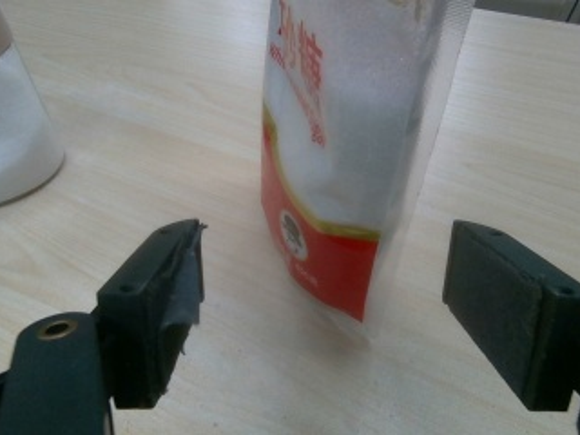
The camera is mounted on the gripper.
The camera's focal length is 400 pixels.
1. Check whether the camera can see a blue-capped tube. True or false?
False.
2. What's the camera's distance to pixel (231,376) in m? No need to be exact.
0.16 metres.
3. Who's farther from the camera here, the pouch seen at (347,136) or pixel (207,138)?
Pixel (207,138).
